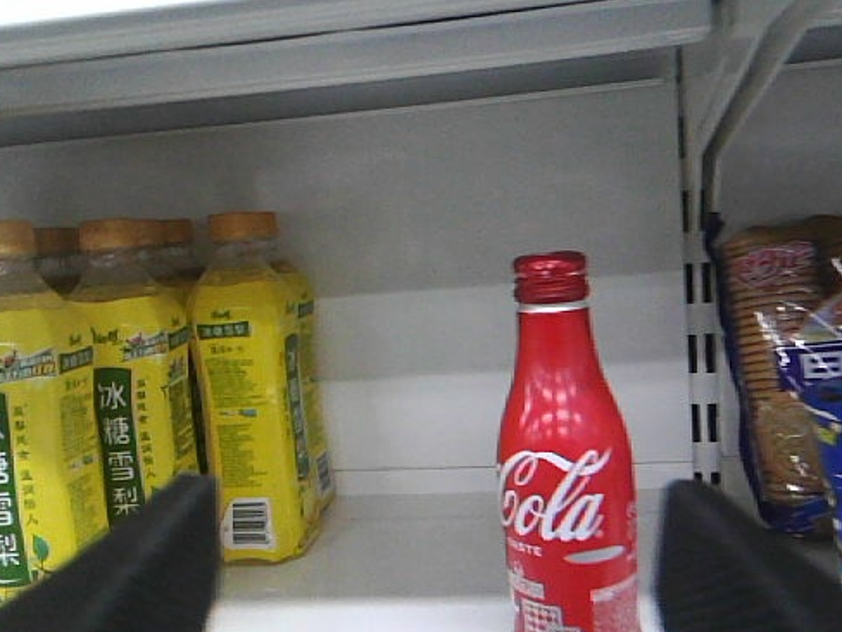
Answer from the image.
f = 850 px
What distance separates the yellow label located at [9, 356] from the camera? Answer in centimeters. ~39.2 centimetres
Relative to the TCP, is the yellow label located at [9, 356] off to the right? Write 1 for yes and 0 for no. 0
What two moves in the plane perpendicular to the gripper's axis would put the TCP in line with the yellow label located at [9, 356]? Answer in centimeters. 19.7 centimetres to the left, 8.2 centimetres down
